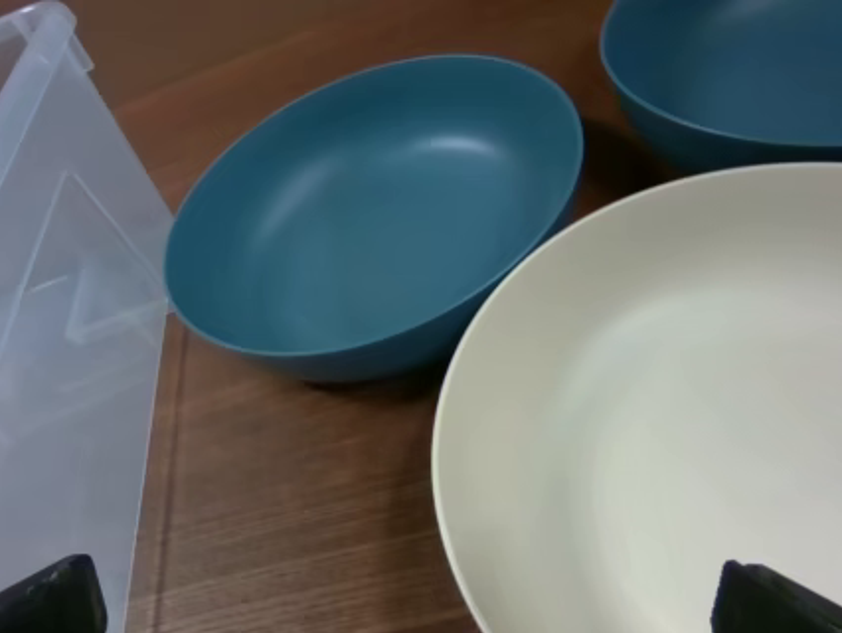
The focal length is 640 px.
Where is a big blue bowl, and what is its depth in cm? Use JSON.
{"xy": [372, 208], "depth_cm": 35.0}
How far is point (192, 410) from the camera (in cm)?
30.8
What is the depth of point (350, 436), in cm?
27.1
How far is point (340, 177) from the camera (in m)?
0.367
